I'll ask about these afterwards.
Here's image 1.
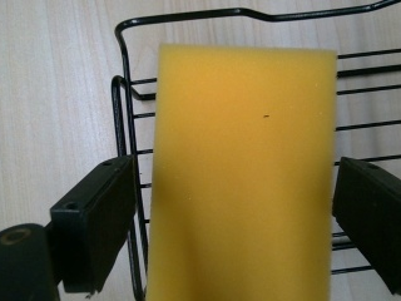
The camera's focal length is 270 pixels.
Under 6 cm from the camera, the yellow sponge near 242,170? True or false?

False.

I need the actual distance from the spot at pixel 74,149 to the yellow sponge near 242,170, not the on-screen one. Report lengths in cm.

Approximately 12.0 cm.

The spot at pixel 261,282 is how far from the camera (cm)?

Approximately 9.9 cm.

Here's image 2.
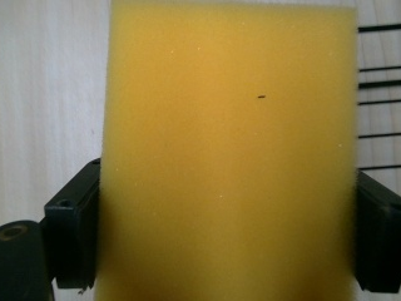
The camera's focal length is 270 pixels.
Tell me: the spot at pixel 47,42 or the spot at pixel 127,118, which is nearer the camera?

The spot at pixel 127,118.

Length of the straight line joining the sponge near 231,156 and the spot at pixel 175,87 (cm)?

Approximately 2.3 cm.

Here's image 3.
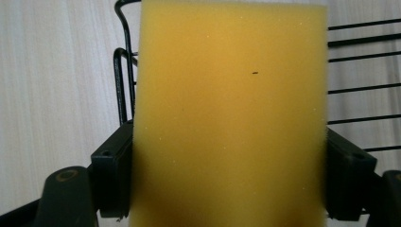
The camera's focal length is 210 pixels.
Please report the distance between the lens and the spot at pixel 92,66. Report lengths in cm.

Approximately 15.7 cm.

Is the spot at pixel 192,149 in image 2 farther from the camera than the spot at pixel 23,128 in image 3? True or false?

False.

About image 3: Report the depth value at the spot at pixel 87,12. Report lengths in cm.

Approximately 15.7 cm.

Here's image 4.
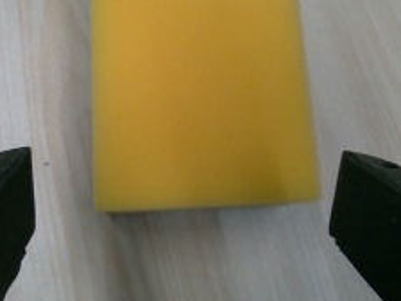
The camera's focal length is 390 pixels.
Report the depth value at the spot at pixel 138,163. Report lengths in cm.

Approximately 11.5 cm.

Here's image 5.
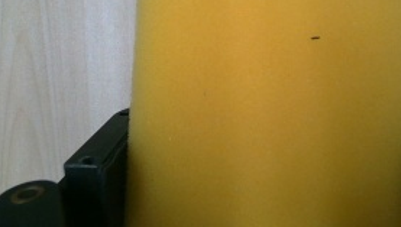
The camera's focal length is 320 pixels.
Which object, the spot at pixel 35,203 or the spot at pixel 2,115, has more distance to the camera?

The spot at pixel 2,115.

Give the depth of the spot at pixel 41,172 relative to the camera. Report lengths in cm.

Approximately 18.4 cm.

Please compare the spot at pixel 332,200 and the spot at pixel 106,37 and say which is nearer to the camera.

The spot at pixel 332,200.

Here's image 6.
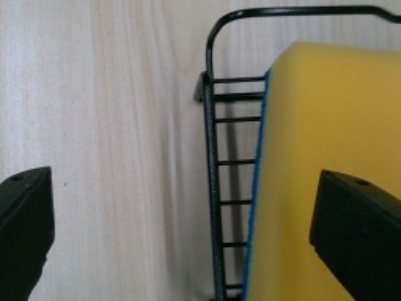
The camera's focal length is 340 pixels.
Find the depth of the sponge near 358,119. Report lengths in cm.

Approximately 12.2 cm.

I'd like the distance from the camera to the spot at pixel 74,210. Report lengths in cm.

Approximately 17.2 cm.

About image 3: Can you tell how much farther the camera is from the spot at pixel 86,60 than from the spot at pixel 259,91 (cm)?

Approximately 9.6 cm.

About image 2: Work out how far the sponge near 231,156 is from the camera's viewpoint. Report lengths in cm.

Approximately 7.2 cm.

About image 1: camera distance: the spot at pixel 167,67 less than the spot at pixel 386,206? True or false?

False.

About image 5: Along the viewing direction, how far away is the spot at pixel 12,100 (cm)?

Approximately 18.7 cm.

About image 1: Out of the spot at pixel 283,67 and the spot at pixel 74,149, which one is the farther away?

The spot at pixel 74,149.

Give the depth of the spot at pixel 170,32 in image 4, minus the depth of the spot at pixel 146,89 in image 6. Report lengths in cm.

-6.0 cm.

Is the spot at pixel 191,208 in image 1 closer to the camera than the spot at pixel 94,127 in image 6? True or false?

True.

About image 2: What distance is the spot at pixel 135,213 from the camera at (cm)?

Approximately 7.1 cm.

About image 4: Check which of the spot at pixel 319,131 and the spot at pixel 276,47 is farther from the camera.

The spot at pixel 319,131.

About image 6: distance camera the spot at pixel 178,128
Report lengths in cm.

Approximately 18.3 cm.

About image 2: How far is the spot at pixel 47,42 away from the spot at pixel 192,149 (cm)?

Approximately 17.2 cm.

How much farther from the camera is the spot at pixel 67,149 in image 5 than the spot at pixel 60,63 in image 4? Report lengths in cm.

3.4 cm.

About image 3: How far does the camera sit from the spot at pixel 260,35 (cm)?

Approximately 6.2 cm.

